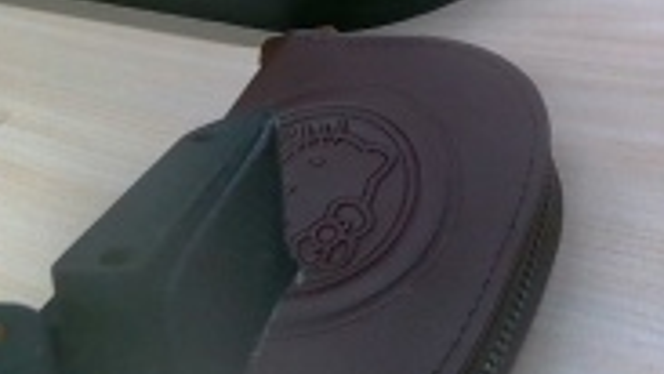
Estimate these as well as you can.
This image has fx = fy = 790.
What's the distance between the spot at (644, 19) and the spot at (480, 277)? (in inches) ~4 in.
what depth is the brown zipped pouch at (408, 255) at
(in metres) ~0.16 m.
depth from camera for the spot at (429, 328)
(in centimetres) ~15 cm.
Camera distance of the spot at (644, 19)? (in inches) ~8 in.
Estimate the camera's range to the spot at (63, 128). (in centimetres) ~26 cm.
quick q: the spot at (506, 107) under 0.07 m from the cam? No.
